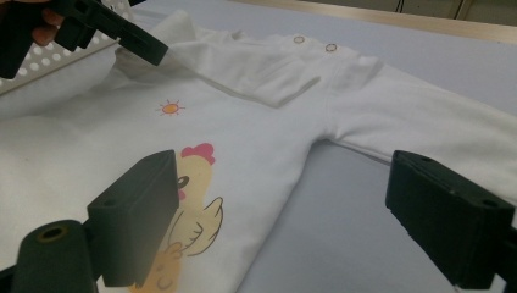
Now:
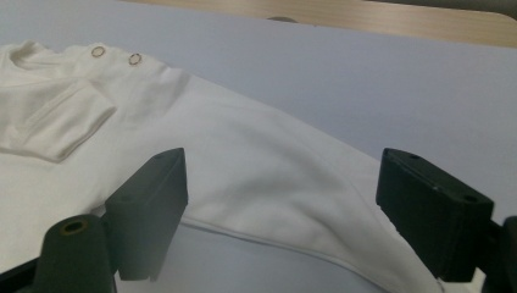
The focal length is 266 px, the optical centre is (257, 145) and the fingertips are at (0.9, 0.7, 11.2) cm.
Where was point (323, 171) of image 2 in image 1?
out of view
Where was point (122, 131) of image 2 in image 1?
[327, 94]
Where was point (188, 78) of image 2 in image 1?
[381, 66]
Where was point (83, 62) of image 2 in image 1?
[286, 46]
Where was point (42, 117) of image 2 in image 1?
[268, 74]
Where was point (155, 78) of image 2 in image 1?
[354, 61]
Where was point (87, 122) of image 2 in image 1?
[298, 84]
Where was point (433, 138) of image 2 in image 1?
out of view
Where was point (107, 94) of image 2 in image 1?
[311, 68]
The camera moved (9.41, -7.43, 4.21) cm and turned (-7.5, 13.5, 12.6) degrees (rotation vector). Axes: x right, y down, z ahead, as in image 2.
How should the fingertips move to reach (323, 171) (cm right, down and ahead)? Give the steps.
Same point in image 1: out of view, so can't triangulate
Depth: about 16.5 cm
Right of the camera = (x - centre x) * depth / focal length = (323 - 257) * 16.5 / 266 = 4.1 cm
Down from the camera = (y - centre y) * depth / focal length = (171 - 145) * 16.5 / 266 = 1.6 cm
Offset = (right, down, depth) - fingertips = (4.1, 1.6, 16.5) - (0.9, 0.7, 11.2) = (3.2, 0.9, 5.3) cm
Between the fingers? no
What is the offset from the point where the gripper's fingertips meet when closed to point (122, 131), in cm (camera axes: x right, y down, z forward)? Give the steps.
Same point in image 1: (327, 94)
Lens distortion: small
Without the rotation = (327, 94) rotated by (7.5, -13.5, -12.6) degrees = (248, 51)
Shift in x = 248 - 122 = 126 px
Pixels from centre = 248 - 257 = -9 px
Depth = (focal length * move right - pixels from centre * move ahead) / shift = (266 * 9.41 - (-9) * 4.21) / 126 = (2503.06 - (-37.89)) / 126 = 2540.95 / 126 = 20.2 cm
Right of the camera: about -10.4 cm
Down from the camera: about -1.1 cm
Offset = (right, down, depth) - fingertips = (-10.4, -1.1, 20.2) - (0.9, 0.7, 11.2) = (-11.3, -1.8, 9.0) cm
Between the fingers? no
